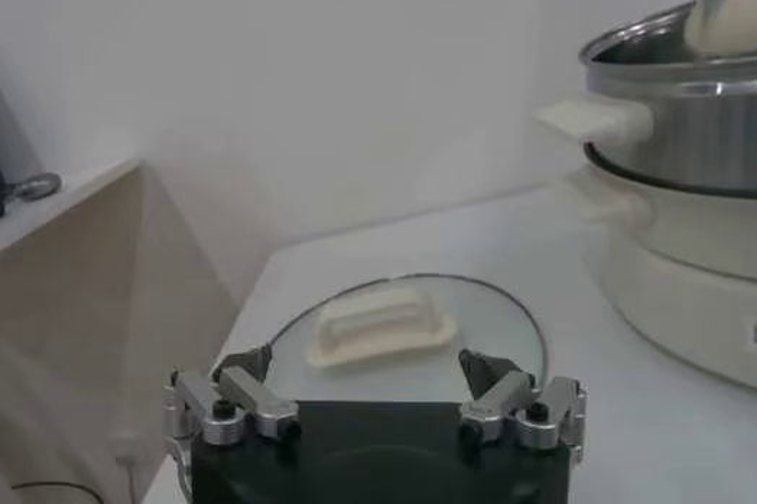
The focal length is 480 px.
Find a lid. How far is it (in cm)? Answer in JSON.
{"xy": [435, 315], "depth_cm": 42.1}
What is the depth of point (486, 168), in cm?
68.2
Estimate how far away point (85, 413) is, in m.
1.013
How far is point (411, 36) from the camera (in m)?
0.623
